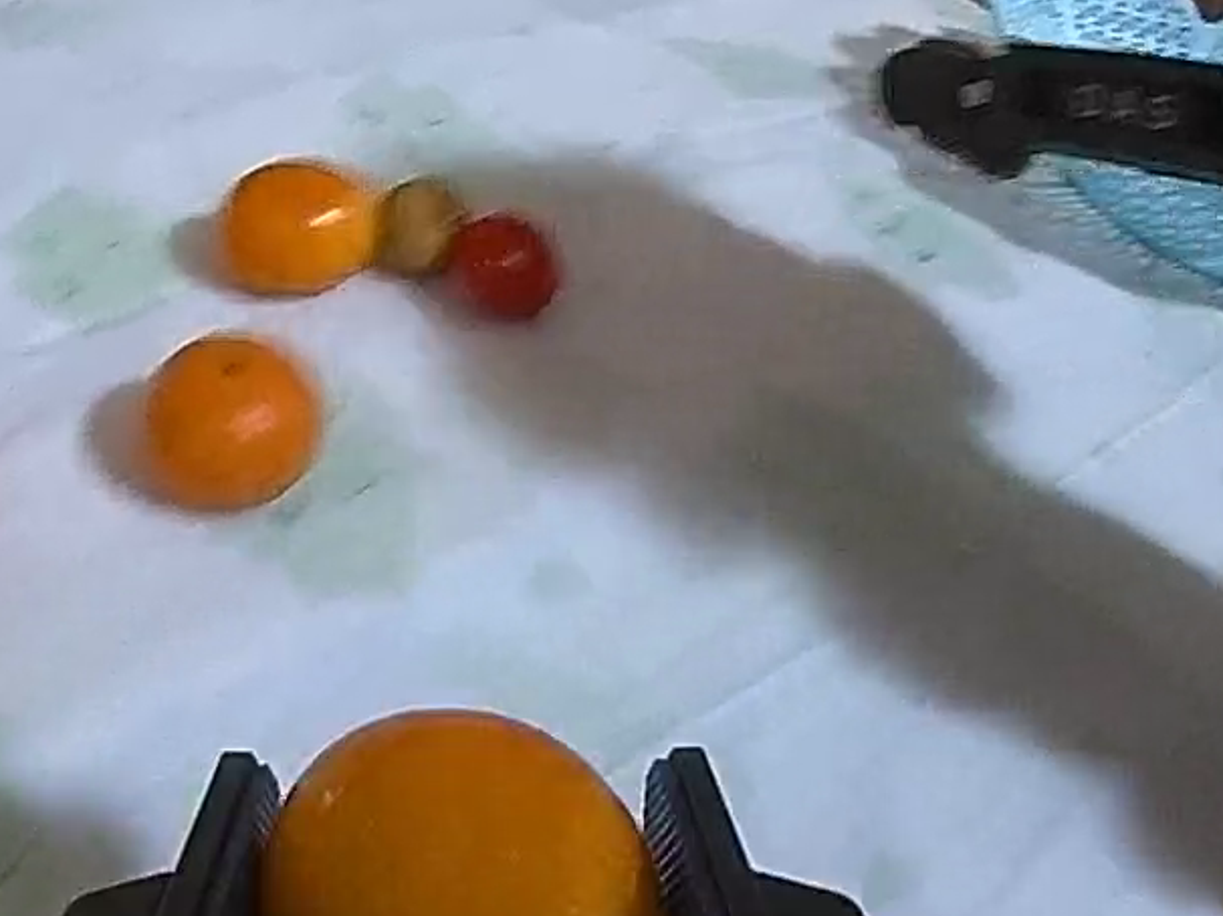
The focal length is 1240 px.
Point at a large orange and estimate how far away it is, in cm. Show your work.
Pixel: (299, 224)
Opposite edges: (220, 227), (378, 227)
Apparent size = 378 - 220 = 158 px
Real size ≈ 4.1 cm
Distance = focal length × real size / apparent size = 1240 × 4.1 / 158 = 32.2 cm
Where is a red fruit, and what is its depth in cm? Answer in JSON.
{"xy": [501, 261], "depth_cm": 32.0}
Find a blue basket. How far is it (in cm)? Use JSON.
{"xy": [1219, 233], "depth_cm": 36.6}
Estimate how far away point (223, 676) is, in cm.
23.9
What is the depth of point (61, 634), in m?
0.241
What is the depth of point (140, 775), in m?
0.220
